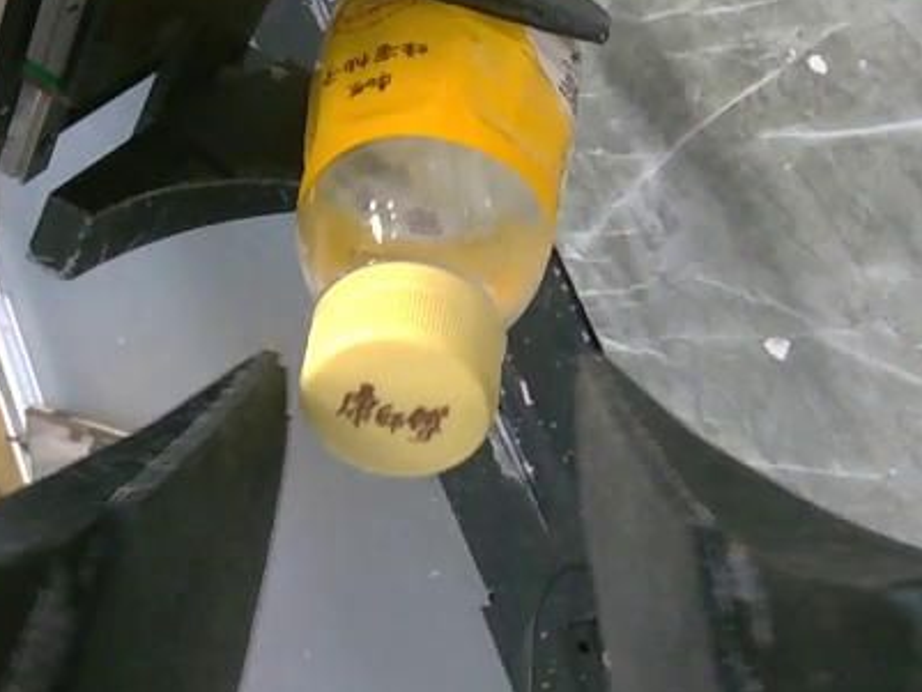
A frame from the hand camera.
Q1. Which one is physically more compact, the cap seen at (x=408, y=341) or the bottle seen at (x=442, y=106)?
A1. the cap

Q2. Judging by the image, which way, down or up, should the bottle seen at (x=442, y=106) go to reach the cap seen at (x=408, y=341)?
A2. down

